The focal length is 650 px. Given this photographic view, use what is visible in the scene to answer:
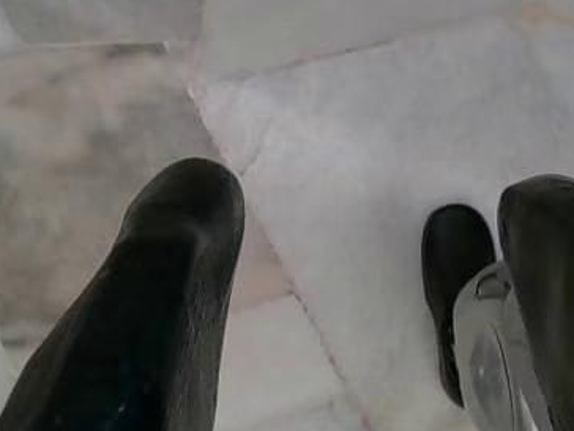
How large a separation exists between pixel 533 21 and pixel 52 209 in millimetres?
533

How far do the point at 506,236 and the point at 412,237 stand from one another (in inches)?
21.05

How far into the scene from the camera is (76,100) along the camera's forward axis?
68.9 cm

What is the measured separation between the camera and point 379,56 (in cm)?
63.5

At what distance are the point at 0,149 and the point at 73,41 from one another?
0.460 ft

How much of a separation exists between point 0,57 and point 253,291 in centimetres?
37.6

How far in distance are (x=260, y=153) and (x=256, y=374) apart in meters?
0.222

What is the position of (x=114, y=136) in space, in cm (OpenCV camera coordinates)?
(-18.0, -8.4, 68.2)

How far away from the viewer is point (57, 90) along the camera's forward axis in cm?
69.3

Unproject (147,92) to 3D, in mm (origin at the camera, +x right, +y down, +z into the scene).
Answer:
(-145, -130, 675)

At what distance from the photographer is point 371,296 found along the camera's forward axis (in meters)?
0.639

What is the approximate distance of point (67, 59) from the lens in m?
0.690

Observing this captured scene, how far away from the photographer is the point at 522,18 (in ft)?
2.003

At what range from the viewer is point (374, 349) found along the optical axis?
638 mm

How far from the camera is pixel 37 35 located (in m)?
0.696

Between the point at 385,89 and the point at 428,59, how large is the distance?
5.2 centimetres

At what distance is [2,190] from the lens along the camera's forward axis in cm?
70.6

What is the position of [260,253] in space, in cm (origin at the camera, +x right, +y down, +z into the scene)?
(-2.5, 3.7, 65.7)
